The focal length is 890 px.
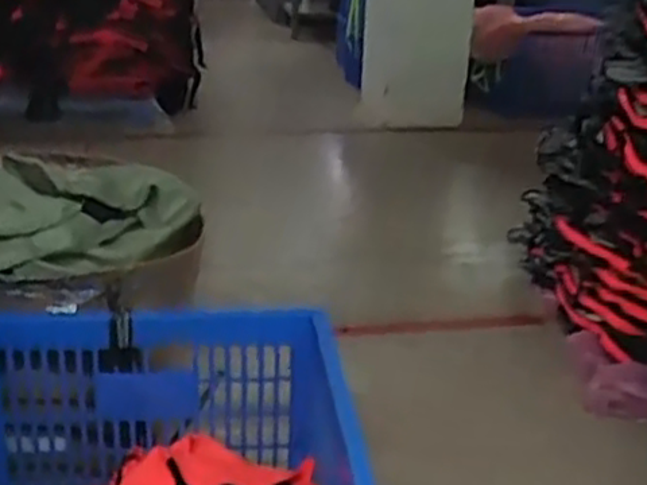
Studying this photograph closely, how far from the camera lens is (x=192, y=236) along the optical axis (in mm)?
1753

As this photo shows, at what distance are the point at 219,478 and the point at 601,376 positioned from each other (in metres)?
1.038

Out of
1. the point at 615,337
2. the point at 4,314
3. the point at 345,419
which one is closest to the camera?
the point at 345,419

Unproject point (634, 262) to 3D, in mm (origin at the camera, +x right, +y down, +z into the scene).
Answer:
(764, 48, 2212)

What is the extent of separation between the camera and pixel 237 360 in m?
1.514

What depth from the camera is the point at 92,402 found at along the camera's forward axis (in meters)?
1.536

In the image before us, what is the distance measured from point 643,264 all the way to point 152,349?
1283 millimetres

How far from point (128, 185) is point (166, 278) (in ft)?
0.767

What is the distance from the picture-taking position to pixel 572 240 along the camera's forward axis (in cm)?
245.8

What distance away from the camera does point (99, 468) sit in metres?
1.599

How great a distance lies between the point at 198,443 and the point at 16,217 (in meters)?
0.502

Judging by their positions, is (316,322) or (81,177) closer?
(316,322)

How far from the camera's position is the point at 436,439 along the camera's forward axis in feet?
6.723

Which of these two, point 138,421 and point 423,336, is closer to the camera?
point 138,421

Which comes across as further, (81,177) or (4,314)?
(81,177)

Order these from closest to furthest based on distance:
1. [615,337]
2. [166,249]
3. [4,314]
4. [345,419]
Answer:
[345,419]
[4,314]
[166,249]
[615,337]

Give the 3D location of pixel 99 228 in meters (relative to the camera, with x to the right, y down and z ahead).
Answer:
(-0.400, -0.025, 1.576)

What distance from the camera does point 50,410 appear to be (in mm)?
1531

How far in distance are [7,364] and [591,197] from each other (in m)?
1.725

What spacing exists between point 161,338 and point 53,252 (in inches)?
9.31

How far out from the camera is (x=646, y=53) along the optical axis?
7.388ft

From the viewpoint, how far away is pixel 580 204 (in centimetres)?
257.2

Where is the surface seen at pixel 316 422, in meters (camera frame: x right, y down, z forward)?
(-0.012, 0.298, 1.475)
